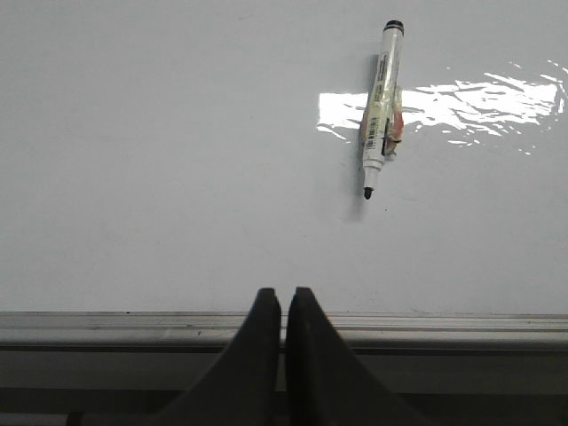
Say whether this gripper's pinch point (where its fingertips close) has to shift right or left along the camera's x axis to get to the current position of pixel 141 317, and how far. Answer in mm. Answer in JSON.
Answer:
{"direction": "left", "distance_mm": 94}

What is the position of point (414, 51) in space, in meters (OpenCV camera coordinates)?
(0.102, -0.113, 0.345)

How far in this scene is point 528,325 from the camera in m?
0.280

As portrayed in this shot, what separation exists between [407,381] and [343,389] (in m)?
0.258

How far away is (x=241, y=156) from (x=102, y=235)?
112mm

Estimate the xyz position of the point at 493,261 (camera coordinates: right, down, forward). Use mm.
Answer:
(140, 44, 296)

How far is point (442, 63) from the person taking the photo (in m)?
0.341

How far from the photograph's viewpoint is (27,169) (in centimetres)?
32.3

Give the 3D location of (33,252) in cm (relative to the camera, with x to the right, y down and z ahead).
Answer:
(-17.3, 3.9, 30.4)

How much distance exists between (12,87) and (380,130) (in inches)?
11.11

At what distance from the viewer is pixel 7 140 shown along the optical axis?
330mm

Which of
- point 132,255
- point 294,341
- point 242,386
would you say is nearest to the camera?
point 242,386

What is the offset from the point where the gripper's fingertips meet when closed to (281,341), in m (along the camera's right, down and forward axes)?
(-0.001, 0.031, 0.076)

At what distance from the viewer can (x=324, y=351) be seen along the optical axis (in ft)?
0.268

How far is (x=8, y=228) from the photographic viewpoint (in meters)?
0.309

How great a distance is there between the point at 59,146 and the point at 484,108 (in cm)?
31.7

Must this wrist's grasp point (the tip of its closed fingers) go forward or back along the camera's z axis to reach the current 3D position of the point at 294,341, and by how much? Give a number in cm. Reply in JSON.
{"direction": "back", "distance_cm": 2.6}

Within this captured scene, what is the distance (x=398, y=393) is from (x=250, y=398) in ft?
0.906

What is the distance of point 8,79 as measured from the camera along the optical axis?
1.132 feet

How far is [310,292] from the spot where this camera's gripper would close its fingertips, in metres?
0.015

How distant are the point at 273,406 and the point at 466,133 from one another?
30.1cm

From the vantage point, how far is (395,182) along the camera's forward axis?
313 mm

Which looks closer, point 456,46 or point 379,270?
point 379,270

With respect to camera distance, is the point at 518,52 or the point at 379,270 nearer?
the point at 379,270

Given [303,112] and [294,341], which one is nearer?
[294,341]

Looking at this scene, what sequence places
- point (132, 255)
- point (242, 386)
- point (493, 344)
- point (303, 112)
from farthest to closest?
point (303, 112) → point (132, 255) → point (493, 344) → point (242, 386)

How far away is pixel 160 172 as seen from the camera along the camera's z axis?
32.0 centimetres
